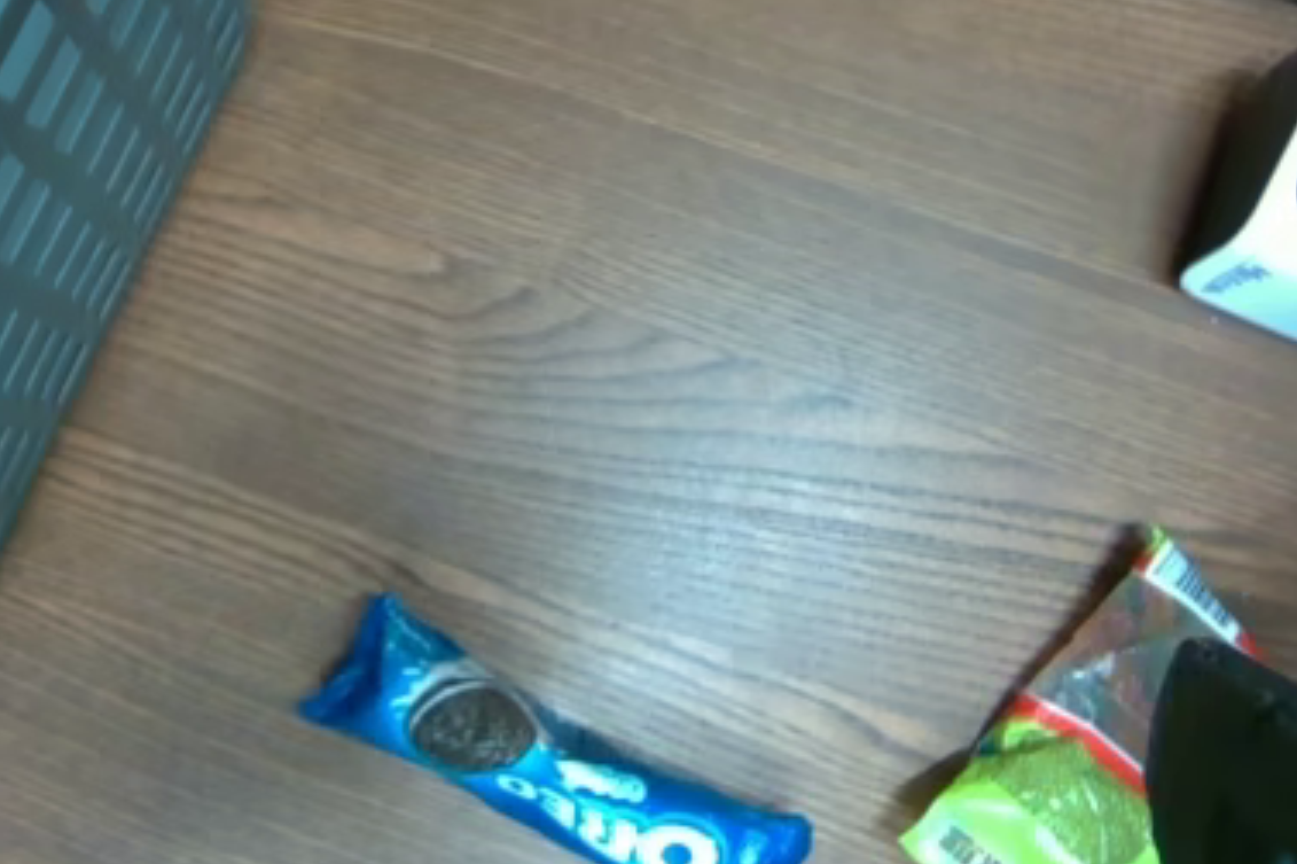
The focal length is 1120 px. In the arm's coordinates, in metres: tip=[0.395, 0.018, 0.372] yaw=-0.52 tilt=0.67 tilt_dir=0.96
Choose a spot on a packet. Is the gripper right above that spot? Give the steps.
Packet: pixel (1033, 834)
Spot straight below the gripper: (477, 581)
Offset right in the picture ≈ 0.217 m
Offset up in the picture ≈ -0.096 m
Picture right, in the arm's axes = (cos(yaw), sin(yaw)) = (cos(-0.52), sin(-0.52)) = (0.868, -0.497)
Picture up, in the arm's axes = (-sin(yaw), cos(yaw)) = (0.497, 0.868)
Move = offset right × picture right + offset up × picture up = 0.217 × (0.868, -0.497) + (-0.096) × (0.497, 0.868) = (0.141, -0.191) m
New position = tip + move = (0.395, 0.018) + (0.141, -0.191) = (0.536, -0.173) m
Length of the move = √(0.141² + (-0.191)²) = 0.237 m
Lined up (within 0.02 m)? 0.237 ≥ 0.02, so no
